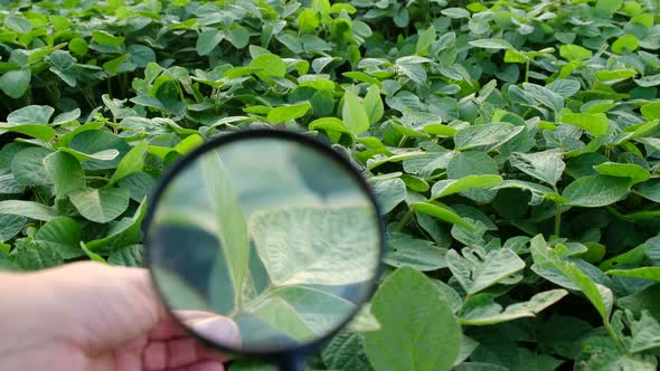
**How far does the camera sit from the magnifying glass lens? Reply in plain English.**
The magnifying glass lens sits about 40.2 cm away.

**How wide is the black magnifier rim, so I know how far to open the claw? Reply in plain English.**
It measures about 7.3 cm.

**Check whether the magnifying glass lens measures more than 3.8 cm from side to side.**
Yes.

**In the actual world, the magnifying glass lens at pixel (264, 244) is how far from the black magnifier rim at pixel (263, 135)? Reply in plain English.**
5.7 cm

